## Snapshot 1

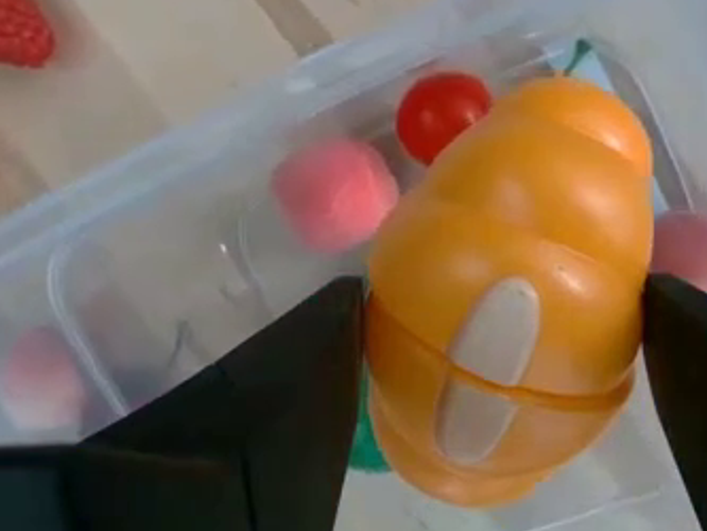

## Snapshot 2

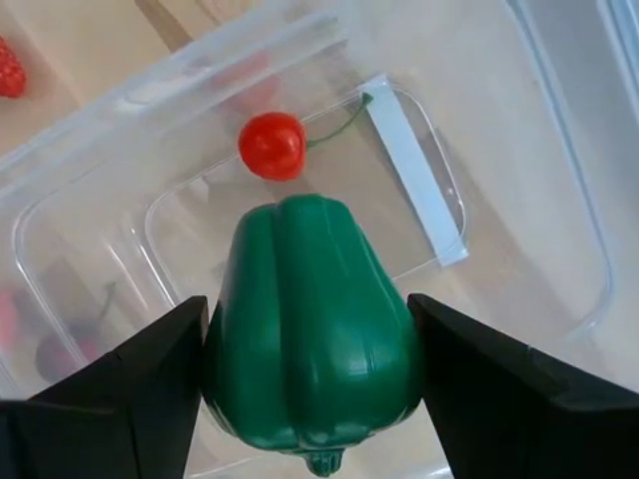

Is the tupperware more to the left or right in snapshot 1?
left

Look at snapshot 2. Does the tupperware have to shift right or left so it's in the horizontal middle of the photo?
left

